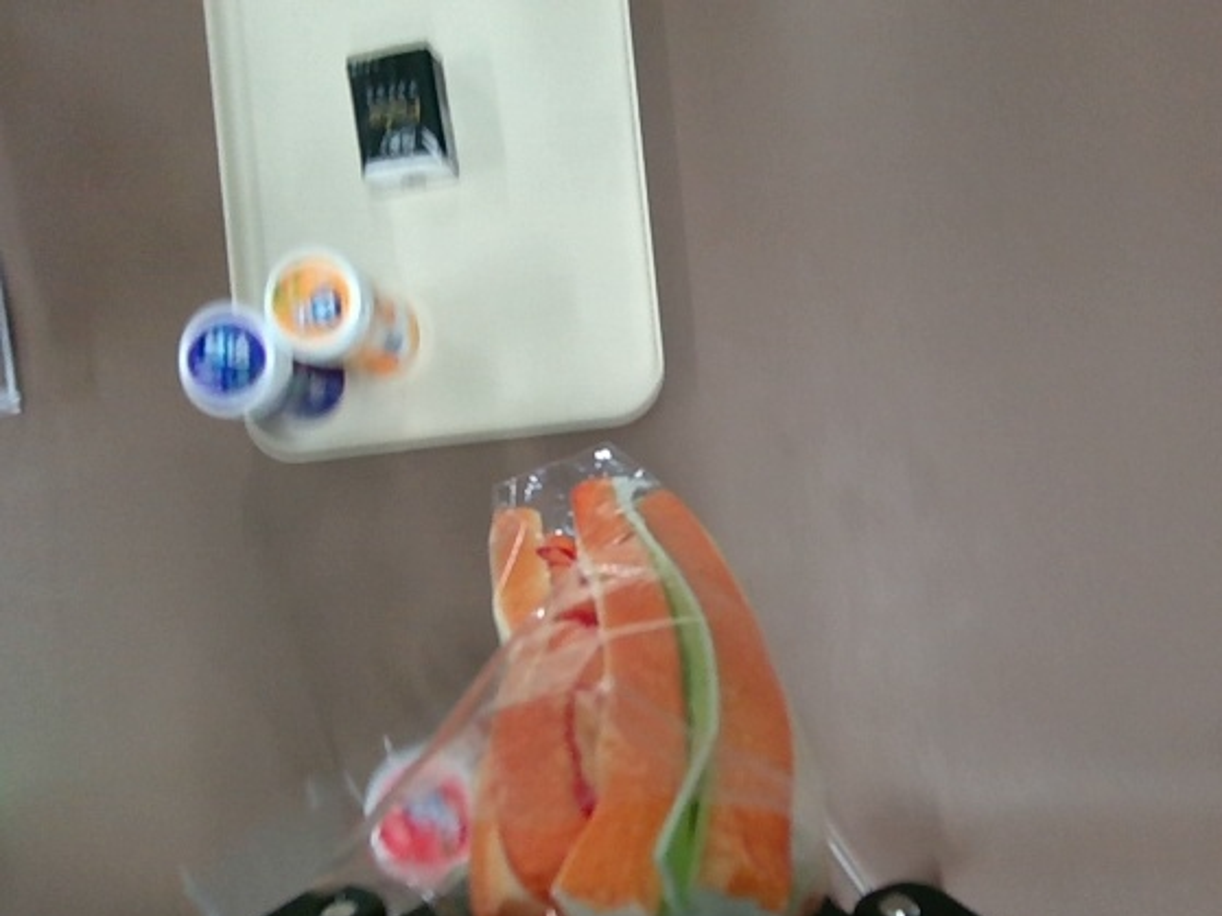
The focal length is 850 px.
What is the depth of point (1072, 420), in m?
0.507
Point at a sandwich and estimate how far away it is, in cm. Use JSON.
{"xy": [637, 700], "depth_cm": 12.0}
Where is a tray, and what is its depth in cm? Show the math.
Position in the image: (547, 263)
Edges: (225, 234), (646, 197)
Span in pixels = √((646 − 225)² + (234 − 197)²) = 423 px
True span ≈ 26.8 cm
Distance = focal length × true span / span in pixels = 850 × 26.8 / 423 = 53.9 cm
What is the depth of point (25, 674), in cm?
54.5
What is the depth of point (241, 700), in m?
0.536
